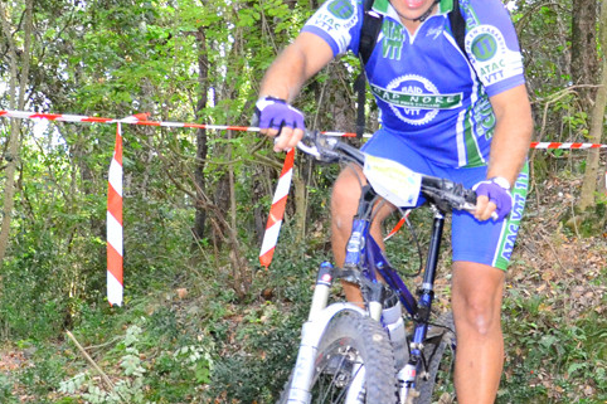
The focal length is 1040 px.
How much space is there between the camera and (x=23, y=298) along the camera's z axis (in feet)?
38.0

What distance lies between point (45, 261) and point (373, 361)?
9.45 m

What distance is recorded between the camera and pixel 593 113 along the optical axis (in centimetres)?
909

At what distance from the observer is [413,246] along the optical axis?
9.35 m

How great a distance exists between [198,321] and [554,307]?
337 cm

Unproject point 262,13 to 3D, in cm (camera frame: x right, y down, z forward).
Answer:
(-35, -169, 945)

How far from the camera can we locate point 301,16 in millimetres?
9945

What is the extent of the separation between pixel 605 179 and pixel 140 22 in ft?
22.8

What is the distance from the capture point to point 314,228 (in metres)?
11.7

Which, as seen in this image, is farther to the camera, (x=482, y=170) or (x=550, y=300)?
(x=550, y=300)

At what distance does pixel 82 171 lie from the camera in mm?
15776

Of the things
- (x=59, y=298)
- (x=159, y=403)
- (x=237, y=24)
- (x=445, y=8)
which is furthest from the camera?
(x=59, y=298)

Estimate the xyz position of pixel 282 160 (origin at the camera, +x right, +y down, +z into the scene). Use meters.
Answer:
(-0.20, -0.42, 10.66)

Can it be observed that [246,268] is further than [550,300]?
Yes

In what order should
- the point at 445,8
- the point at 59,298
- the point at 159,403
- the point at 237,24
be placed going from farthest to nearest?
the point at 59,298 → the point at 237,24 → the point at 159,403 → the point at 445,8

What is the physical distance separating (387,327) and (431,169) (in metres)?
0.78

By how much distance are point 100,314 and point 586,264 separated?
17.2ft

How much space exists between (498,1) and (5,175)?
12.5 m

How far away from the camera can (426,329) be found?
3.97 metres

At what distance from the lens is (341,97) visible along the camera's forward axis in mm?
11377

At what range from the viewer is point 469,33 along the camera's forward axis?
12.6 ft

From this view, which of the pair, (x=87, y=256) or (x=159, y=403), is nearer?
(x=159, y=403)

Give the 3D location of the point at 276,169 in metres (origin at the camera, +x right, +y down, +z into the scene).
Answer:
(-0.27, -0.34, 11.03)
